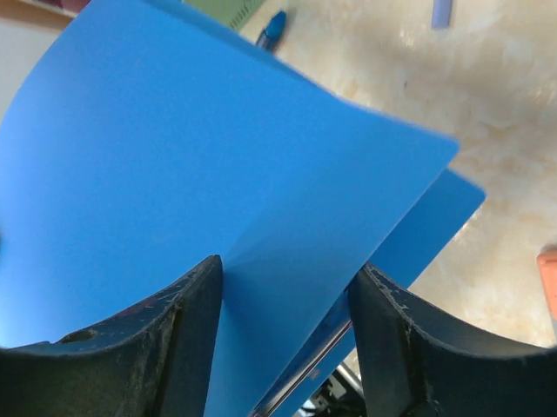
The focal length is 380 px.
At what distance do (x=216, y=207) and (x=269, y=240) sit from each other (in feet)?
0.096

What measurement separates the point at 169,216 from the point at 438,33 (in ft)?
0.828

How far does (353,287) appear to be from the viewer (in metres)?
0.133

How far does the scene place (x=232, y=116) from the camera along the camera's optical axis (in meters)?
0.162

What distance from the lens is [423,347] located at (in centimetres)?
6.7

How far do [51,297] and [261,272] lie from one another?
12.2cm

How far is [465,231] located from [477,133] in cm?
7.9

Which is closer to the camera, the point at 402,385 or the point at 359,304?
the point at 402,385

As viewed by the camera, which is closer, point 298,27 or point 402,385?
point 402,385

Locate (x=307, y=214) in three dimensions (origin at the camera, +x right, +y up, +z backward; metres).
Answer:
(0.011, -0.002, -0.136)

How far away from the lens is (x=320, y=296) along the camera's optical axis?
0.410ft

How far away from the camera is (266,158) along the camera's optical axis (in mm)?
150

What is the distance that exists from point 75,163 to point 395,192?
16.7 centimetres

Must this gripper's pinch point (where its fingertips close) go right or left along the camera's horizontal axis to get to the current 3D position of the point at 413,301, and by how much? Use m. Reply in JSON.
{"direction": "right", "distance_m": 0.032}

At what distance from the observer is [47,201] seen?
21.0cm

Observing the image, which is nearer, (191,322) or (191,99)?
(191,322)

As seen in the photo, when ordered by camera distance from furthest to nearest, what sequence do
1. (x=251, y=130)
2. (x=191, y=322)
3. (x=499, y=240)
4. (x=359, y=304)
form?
1. (x=499, y=240)
2. (x=251, y=130)
3. (x=359, y=304)
4. (x=191, y=322)

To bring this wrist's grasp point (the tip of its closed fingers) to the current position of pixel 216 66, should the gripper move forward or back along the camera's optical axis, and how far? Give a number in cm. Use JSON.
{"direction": "forward", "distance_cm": 2.2}

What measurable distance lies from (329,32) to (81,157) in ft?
0.875

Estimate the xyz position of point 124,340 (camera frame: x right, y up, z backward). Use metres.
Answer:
(-0.027, -0.023, -0.067)

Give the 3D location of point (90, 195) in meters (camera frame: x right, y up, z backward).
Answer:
(-0.094, 0.006, -0.192)

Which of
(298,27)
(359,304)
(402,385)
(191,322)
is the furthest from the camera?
(298,27)

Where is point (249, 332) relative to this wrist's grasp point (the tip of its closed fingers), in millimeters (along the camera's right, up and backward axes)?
(-13, -22, 16)

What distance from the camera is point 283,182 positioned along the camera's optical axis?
0.144 m

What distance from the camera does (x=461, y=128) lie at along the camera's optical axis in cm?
28.6

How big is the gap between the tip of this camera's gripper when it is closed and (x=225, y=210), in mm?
32

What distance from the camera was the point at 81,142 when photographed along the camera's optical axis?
204mm
